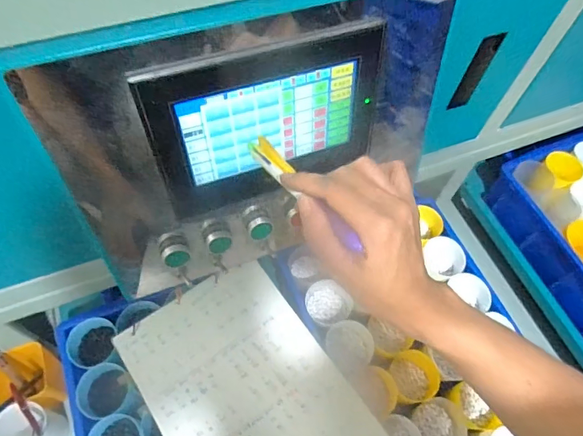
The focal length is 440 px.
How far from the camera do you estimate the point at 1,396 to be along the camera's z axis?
1.863 feet

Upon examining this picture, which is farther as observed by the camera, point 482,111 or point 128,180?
point 482,111

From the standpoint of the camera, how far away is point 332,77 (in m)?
0.373

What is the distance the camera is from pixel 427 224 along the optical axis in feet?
2.296

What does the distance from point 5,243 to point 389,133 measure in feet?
1.351

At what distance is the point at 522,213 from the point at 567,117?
0.185 metres

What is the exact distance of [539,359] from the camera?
30.5 cm

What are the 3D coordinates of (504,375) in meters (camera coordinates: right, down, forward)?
(0.148, 0.109, 0.304)

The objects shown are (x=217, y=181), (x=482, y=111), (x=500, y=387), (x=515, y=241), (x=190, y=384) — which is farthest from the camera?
(x=515, y=241)

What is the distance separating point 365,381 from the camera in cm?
56.1

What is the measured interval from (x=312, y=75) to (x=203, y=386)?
38.3 centimetres

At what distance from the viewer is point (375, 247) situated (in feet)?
0.970

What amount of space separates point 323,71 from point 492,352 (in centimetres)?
25.1

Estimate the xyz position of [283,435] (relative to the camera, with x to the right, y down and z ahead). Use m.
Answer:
(-0.009, 0.251, 0.504)

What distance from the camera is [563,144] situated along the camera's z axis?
0.808 meters

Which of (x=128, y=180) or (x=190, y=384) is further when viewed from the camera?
(x=190, y=384)

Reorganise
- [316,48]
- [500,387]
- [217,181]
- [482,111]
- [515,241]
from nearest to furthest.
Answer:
[500,387]
[316,48]
[217,181]
[482,111]
[515,241]

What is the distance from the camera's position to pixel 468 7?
397 mm

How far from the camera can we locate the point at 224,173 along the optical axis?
15.56 inches

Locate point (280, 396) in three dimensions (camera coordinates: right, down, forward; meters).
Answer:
(-0.013, 0.215, 0.528)

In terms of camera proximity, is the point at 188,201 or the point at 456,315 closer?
the point at 456,315

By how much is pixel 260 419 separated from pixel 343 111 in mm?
362

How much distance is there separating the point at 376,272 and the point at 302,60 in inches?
7.00
